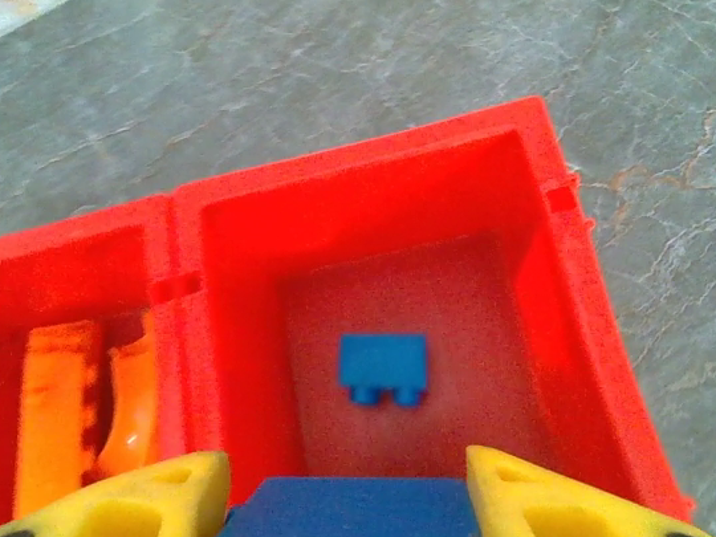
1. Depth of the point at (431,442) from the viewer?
Around 204 millimetres
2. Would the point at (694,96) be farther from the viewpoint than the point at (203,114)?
No
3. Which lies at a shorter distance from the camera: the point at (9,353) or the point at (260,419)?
The point at (260,419)
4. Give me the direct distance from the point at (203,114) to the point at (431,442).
Around 200 millimetres
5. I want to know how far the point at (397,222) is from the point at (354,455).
Around 95 millimetres
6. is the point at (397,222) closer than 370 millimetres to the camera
Yes
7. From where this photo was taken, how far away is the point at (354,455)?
Around 207 millimetres
